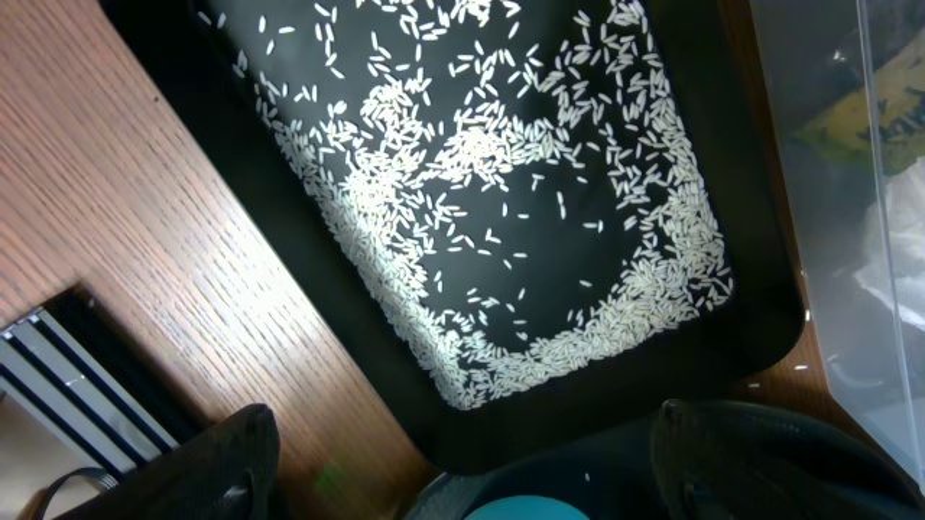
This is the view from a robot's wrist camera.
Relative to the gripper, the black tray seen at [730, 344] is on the right.
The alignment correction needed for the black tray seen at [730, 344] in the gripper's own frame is 13 cm right and 6 cm down.
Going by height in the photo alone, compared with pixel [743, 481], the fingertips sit higher.
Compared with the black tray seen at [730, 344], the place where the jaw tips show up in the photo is lower.
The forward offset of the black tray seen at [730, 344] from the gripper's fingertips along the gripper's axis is 12 cm.
